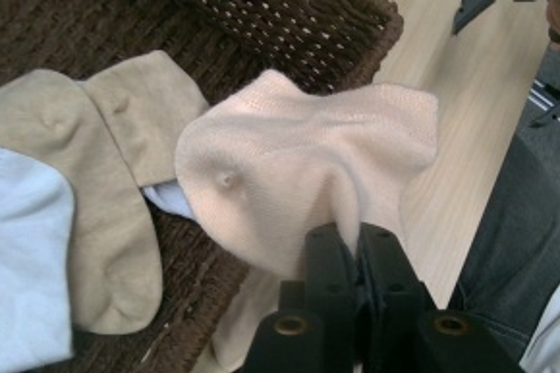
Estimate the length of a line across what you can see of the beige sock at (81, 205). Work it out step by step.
Actual size: about 16.3 cm
Edges: (19, 78), (140, 326)
Size in pixels = sqrt((140 - 19)^2 + (326 - 78)^2) = 276 px
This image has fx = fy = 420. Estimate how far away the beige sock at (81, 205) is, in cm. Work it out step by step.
Distance = focal length * actual size / size in pixels = 420 * 16.3 / 276 = 24.8 cm
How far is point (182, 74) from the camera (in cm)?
27.1
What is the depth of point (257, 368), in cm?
6.1
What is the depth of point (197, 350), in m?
0.178
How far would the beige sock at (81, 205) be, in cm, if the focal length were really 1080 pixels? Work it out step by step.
Distance = focal length * actual size / size in pixels = 1080 * 16.3 / 276 = 63.8 cm
